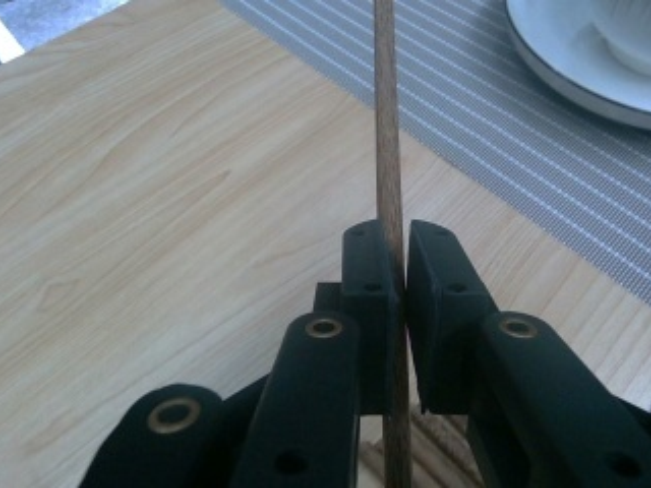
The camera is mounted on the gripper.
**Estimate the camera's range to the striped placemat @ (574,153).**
Looks like 22.9 centimetres.

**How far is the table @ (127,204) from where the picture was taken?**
Roughly 24.1 centimetres.

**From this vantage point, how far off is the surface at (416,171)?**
23.3 centimetres.

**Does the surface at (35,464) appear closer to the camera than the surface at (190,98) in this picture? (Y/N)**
Y.

